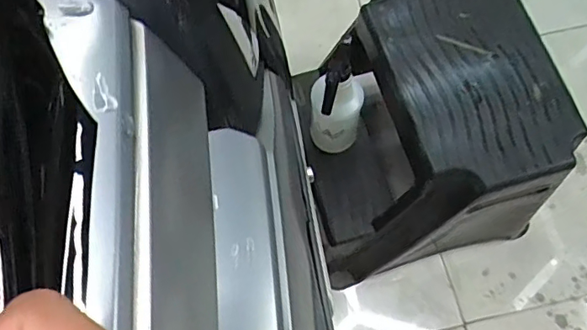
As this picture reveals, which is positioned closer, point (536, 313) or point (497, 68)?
point (497, 68)

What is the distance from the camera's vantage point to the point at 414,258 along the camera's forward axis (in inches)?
42.46

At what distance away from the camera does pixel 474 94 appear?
79.6 centimetres

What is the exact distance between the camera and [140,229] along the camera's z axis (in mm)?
186

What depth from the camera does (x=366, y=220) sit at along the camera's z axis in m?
0.927

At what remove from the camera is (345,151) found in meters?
0.954

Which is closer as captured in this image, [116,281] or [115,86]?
[116,281]

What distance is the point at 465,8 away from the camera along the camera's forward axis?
85.6 centimetres

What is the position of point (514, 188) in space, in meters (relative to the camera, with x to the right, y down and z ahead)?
(0.326, 0.034, 0.793)

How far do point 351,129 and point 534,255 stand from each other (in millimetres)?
475

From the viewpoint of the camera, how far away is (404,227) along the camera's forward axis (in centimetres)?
94.5

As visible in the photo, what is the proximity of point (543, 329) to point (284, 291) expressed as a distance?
94.6 cm

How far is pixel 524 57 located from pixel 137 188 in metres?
0.762

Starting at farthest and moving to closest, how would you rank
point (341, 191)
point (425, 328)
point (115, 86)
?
point (425, 328)
point (341, 191)
point (115, 86)

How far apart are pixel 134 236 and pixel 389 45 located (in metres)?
0.710

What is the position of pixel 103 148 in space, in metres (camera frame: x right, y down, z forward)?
(-0.066, -0.006, 0.187)

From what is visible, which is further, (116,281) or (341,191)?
(341,191)

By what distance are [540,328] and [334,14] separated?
838 mm

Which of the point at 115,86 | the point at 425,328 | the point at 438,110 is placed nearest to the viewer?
the point at 115,86

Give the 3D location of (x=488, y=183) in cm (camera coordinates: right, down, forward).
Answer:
(27.0, 2.5, 74.6)

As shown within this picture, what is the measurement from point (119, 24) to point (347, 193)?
0.762m

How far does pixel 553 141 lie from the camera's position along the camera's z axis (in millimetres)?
743

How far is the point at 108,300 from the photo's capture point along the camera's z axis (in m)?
0.169
